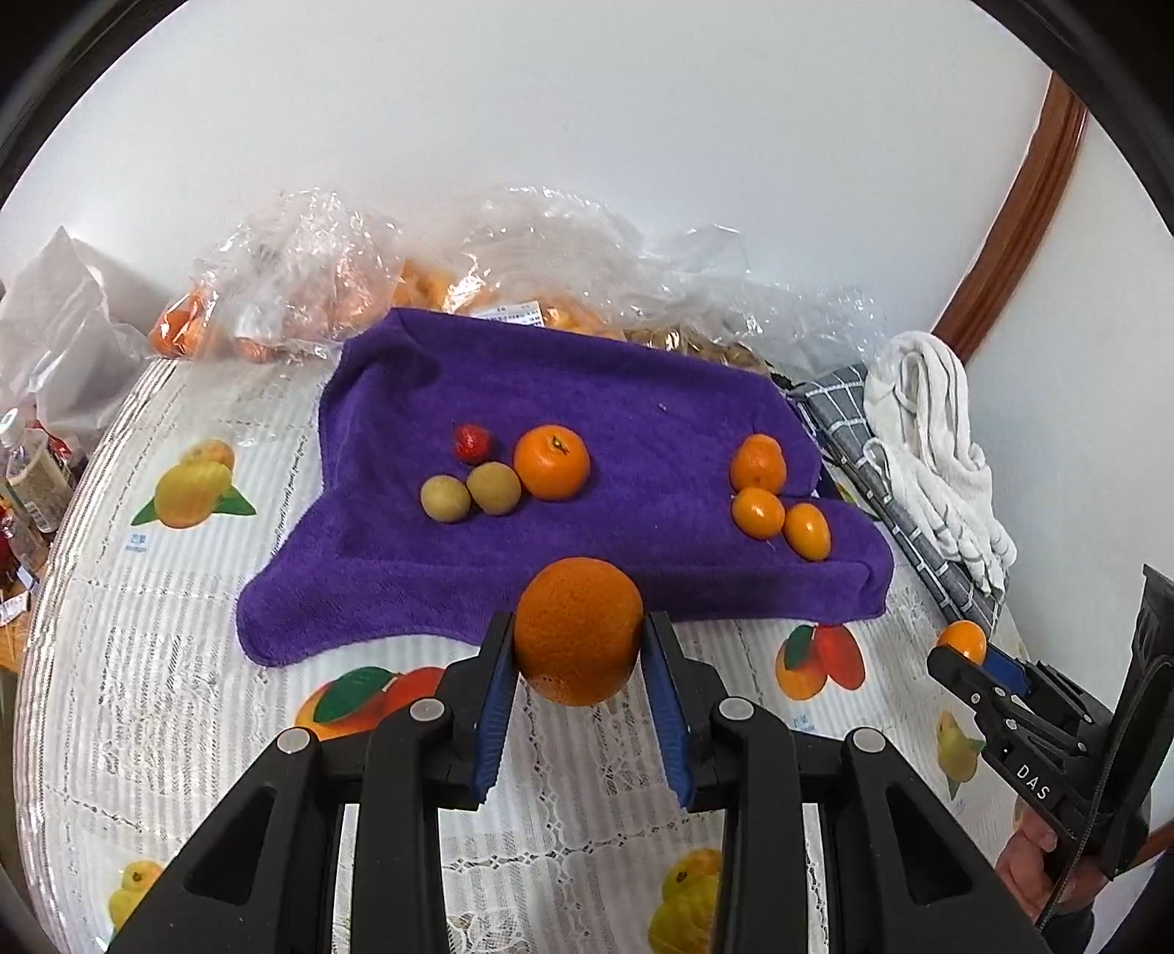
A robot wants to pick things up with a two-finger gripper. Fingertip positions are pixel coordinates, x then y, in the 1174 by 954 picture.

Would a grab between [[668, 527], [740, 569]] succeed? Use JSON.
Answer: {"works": false, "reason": "misses"}

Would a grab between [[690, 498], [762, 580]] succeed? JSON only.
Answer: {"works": false, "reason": "misses"}

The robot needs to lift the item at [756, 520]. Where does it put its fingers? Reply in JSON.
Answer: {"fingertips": [[718, 501], [779, 544]]}

